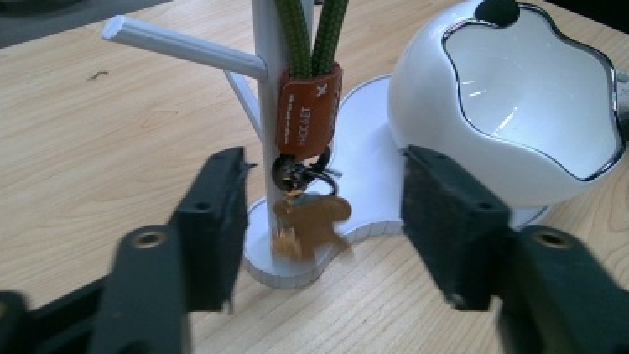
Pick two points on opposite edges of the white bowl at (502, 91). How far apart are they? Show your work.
Actual size ~ 12.6 cm
Edges: (409, 45), (619, 157)
Size in pixels = sqrt((619 - 409)**2 + (157 - 45)**2) = 238 px
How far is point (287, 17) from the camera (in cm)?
11.0
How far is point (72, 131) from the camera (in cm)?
29.3
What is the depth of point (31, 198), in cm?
24.9
